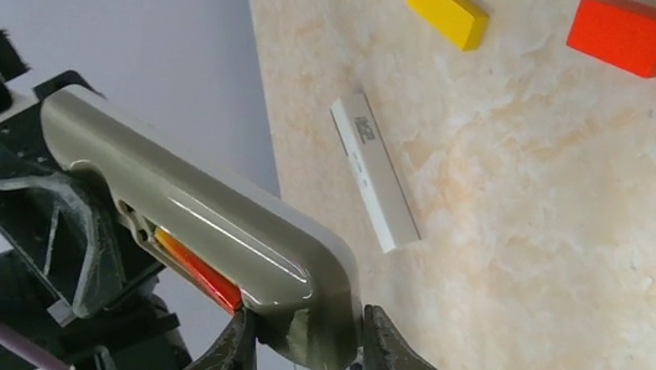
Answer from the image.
(1) If the arms must not cross, with one working from the image's left and the other from its right, which object goes to the left arm, the yellow block at (435, 0) or the little red block at (631, 35)? Format: JSON
Solution: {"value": "the yellow block"}
(2) If the gripper were lined up over the little red block at (631, 35) but meant to reach the yellow block at (435, 0), which way should it shift in the image, left or right? Format: JSON
Solution: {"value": "left"}
(3) With view-space z negative in front of the camera, would the yellow block at (435, 0) or the little red block at (631, 35) have a z of smaller magnitude? Answer the little red block at (631, 35) or the yellow block at (435, 0). Format: JSON
Solution: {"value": "the little red block"}
